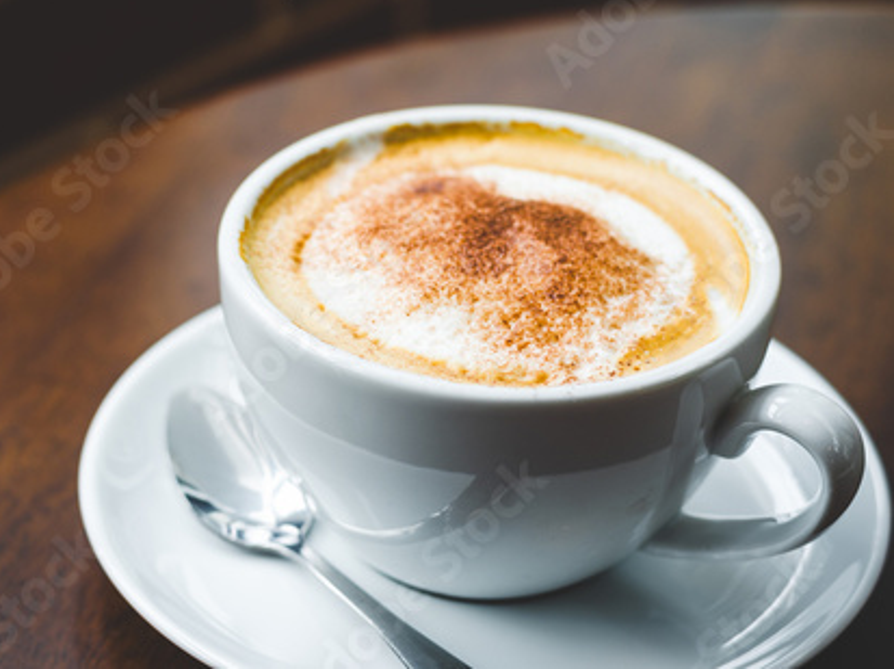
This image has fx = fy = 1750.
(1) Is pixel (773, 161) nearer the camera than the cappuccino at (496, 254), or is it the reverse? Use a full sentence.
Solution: Of pixel (773, 161) and the cappuccino at (496, 254), the one in front from the camera's view is the cappuccino at (496, 254).
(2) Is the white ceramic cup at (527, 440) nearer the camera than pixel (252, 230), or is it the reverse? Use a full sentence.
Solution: Of the white ceramic cup at (527, 440) and pixel (252, 230), the one in front from the camera's view is the white ceramic cup at (527, 440).
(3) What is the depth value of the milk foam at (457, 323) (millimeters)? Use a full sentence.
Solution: The milk foam at (457, 323) is at a depth of 304mm.
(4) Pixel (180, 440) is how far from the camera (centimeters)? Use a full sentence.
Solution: Looking through the camera, pixel (180, 440) is about 33.7cm away.
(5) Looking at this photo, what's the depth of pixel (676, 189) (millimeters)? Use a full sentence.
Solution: Seen from the camera, pixel (676, 189) lies at a depth of 348mm.
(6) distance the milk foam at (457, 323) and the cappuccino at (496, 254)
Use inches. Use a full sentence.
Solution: The milk foam at (457, 323) and the cappuccino at (496, 254) sit about 0.8in from each other.
